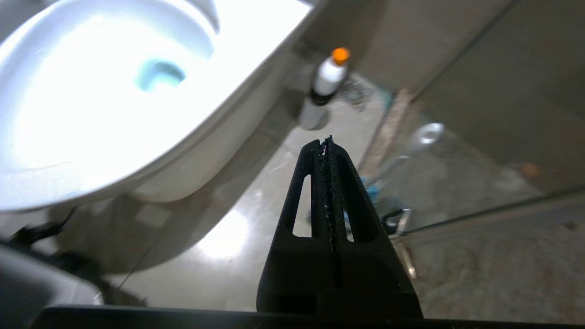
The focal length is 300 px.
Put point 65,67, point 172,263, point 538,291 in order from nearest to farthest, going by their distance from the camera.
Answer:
1. point 65,67
2. point 172,263
3. point 538,291

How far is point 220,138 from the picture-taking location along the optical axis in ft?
2.129

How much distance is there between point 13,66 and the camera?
0.412 meters

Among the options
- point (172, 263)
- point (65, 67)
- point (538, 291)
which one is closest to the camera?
point (65, 67)

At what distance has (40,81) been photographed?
439mm

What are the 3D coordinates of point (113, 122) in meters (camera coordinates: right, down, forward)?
(-0.302, -0.070, 0.485)

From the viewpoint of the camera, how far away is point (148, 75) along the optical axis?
56.6 cm

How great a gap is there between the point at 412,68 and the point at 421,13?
0.164m

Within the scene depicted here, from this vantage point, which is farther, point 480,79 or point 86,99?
point 480,79

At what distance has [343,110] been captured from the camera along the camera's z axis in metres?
0.898

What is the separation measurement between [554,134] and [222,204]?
33.98 inches

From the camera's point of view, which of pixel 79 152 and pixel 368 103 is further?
pixel 368 103

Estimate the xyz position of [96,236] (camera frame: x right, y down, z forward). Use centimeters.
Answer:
(-44.6, 16.2, 65.5)

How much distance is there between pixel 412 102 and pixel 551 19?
0.376m

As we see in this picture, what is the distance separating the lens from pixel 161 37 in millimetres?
533

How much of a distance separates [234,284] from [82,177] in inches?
18.27

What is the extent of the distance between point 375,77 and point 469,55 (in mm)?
287

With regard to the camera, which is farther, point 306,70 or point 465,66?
point 306,70

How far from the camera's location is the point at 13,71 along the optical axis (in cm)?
41.1

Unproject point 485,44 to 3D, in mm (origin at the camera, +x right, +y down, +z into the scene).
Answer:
(431, -272, 653)

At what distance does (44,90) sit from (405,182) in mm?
819

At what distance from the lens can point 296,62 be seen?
927 millimetres

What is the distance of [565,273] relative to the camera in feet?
2.734
